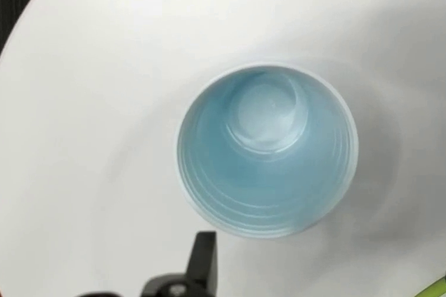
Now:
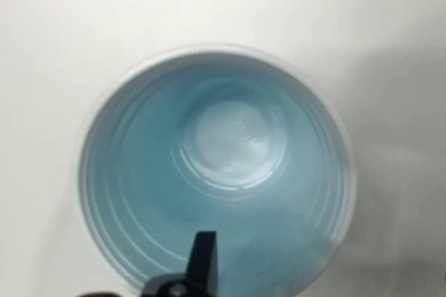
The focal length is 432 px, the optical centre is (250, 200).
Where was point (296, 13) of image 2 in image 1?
[313, 14]
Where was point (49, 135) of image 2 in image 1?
[124, 117]
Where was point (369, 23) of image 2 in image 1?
[370, 19]
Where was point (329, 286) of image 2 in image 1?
[342, 227]
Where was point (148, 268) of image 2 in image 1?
[218, 209]
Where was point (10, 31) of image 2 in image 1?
[93, 38]
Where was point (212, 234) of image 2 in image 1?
on the gripper
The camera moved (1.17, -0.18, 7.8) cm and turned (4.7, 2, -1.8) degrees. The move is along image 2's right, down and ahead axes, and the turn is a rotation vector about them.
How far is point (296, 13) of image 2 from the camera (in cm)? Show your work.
Same point in image 1: (313, 14)
Lens distortion: small
With the camera's turn undone = (313, 14) rotated by (-4.7, -2, 1.8) degrees = (301, 57)
Disparity in y = 57 - 13 = 44 px
Pixels from centre = 57 - 200 = -143 px
Depth = (focal length * move down - pixels from centre * move ahead) / disparity = (432 * (-0.18) - (-143) * 7.8) / 44 = (-77.76 - (-1115.4)) / 44 = 1037.64 / 44 = 23.6 cm
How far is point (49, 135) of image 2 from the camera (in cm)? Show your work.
Same point in image 1: (124, 117)
Lens distortion: small
With the camera's turn undone = (124, 117) rotated by (-4.7, -2, 1.8) degrees = (111, 148)
Disparity in x = 111 - 49 = 62 px
Pixels from centre = 111 - 250 = -139 px
Depth = (focal length * move right - pixels from centre * move ahead) / disparity = (432 * 1.17 - (-139) * 7.8) / 62 = (505.44 - (-1084.2)) / 62 = 1589.64 / 62 = 25.6 cm
